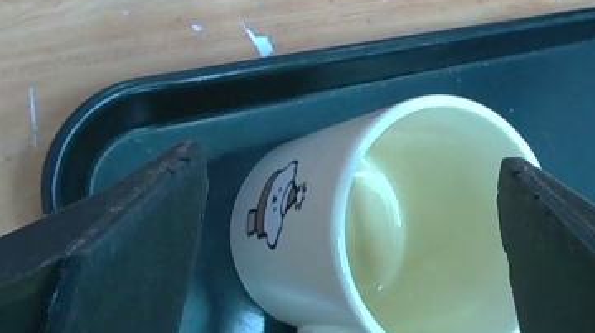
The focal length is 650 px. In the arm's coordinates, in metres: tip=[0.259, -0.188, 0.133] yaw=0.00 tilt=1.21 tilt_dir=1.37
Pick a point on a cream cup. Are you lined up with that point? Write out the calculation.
Cream cup: at (410, 249)
Where the gripper would land if lowered vertically: (211, 209)
Offset right in the picture ~ 0.080 m
Offset up in the picture ~ -0.013 m
Picture right, in the arm's axes = (cos(yaw), sin(yaw)) = (cos(0.00), sin(0.00)) = (1.000, 0.000)
Picture up, in the arm's axes = (-sin(yaw), cos(yaw)) = (0.000, 1.000)
Move = offset right * picture right + offset up * picture up = 0.080 * (1.000, 0.000) + (-0.013) * (0.000, 1.000) = (0.080, -0.013) m
Target = tip + move = (0.259, -0.188) + (0.080, -0.013) = (0.339, -0.201) m
Distance to move = sqrt(0.080**2 + (-0.013)**2) = 0.081 m
Lined up (within 0.02 m)? 0.081 >= 0.02, so no
